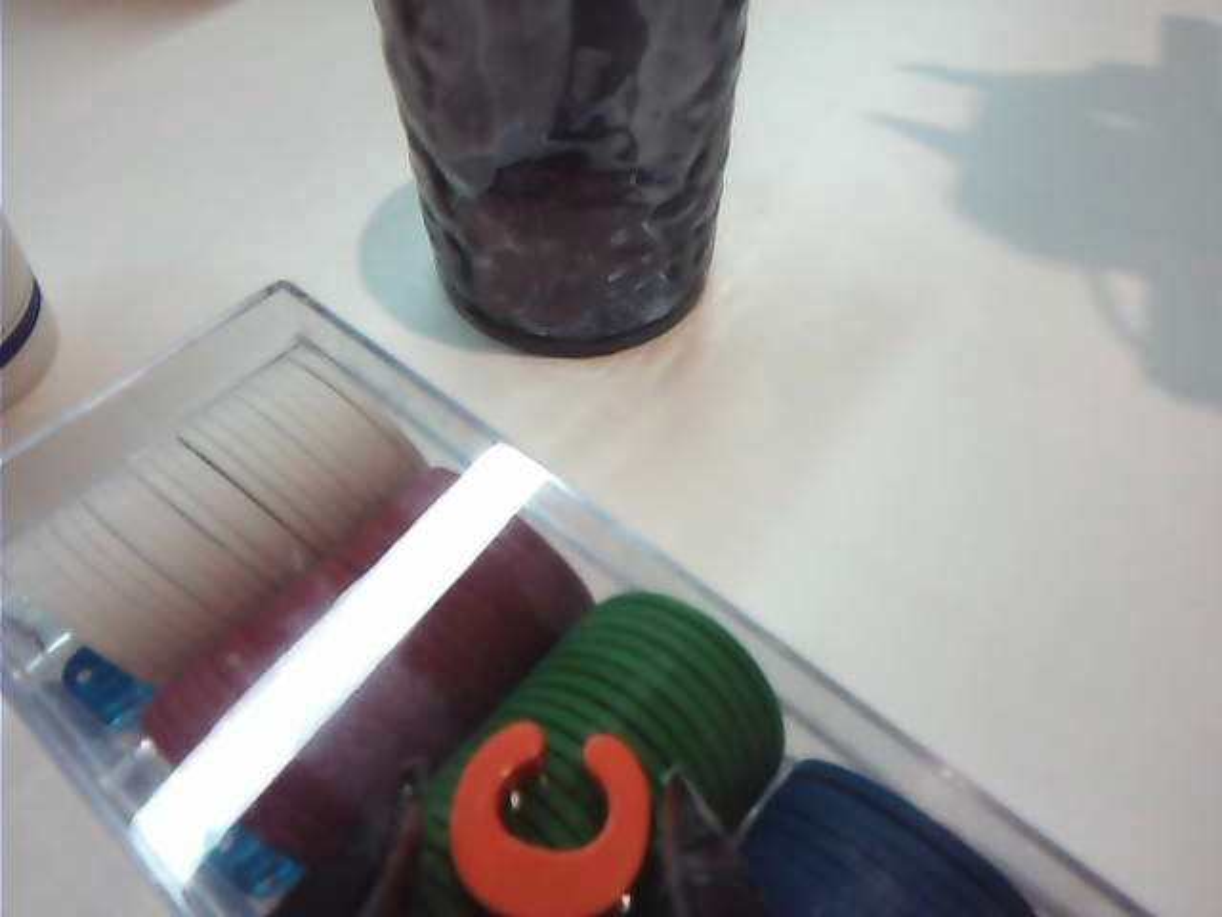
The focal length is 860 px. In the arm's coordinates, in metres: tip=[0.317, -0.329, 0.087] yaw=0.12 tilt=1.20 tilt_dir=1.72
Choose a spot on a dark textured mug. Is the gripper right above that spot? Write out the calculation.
Dark textured mug: at (564, 161)
Spot straight below the gripper: (550, 829)
Gap right in the image ≈ -0.005 m
Gap up in the image ≈ 0.120 m
Image right, in the arm's axes = (cos(yaw), sin(yaw)) = (cos(0.12), sin(0.12)) = (0.993, 0.120)
Image up, in the arm's axes = (-sin(yaw), cos(yaw)) = (-0.120, 0.993)
Move = gap right × image right + gap up × image up = -0.005 × (0.993, 0.120) + 0.120 × (-0.120, 0.993) = (-0.019, 0.119) m
New position = tip + move = (0.317, -0.329) + (-0.019, 0.119) = (0.298, -0.210) m
Distance to move = √((-0.019)² + 0.119²) = 0.121 m
Lined up (within 0.02 m)? 0.121 ≥ 0.02, so no
